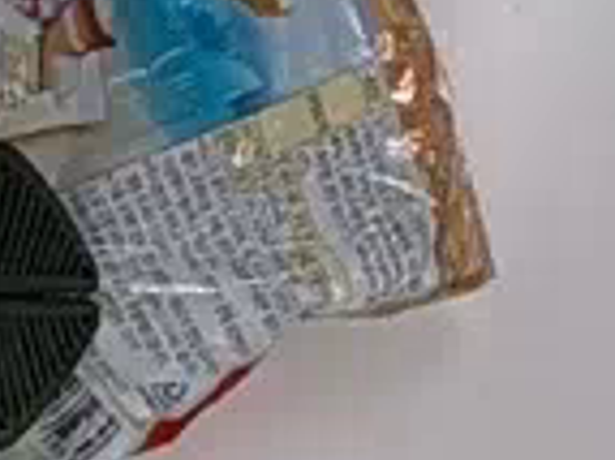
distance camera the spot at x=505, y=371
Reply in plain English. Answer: Around 298 mm.
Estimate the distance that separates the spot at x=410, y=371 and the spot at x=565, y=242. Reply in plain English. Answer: About 77 mm, straight-line.
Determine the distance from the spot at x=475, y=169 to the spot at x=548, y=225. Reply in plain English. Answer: 36 mm
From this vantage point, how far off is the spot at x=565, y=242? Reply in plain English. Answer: About 313 mm from the camera.
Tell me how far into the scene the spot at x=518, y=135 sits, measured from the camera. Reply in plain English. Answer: Looks like 305 mm.
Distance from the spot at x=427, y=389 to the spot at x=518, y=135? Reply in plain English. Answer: The distance is about 89 mm.
